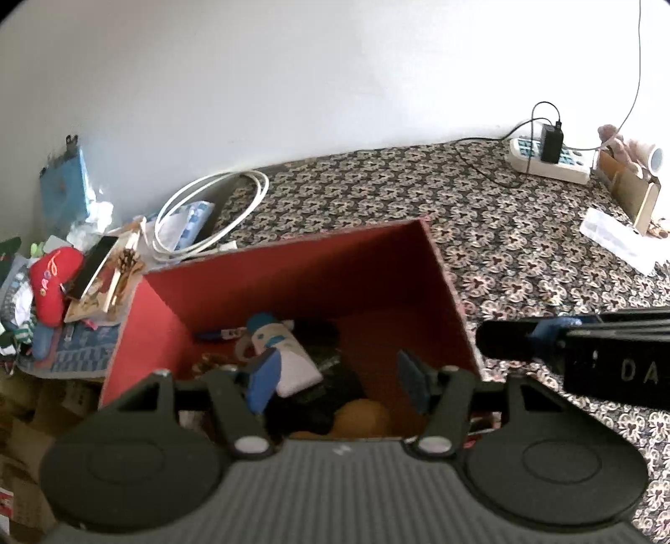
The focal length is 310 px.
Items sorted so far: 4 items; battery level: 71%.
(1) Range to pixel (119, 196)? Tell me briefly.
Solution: 653 millimetres or so.
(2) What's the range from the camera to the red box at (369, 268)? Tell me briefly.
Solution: Around 308 millimetres.
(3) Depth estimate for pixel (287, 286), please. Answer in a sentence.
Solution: That's 319 millimetres.
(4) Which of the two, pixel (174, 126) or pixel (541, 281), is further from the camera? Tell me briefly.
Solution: Looks like pixel (174, 126).
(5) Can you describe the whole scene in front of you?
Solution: A black gripper is held over a red box with assorted small items inside, on a surface with a dark floral pattern. A coiled white cable and a pile of mixed items lie to the left, and a white power strip with a black plug sits near the plain white wall at the back.
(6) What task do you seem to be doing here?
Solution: I seem to be reaching into a container to pick up or place a small item.
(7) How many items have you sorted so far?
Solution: I have sorted 4 items so far.
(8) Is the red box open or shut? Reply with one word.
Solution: Open
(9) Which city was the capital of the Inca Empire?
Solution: Cusco was the capital of the Inca Empire.
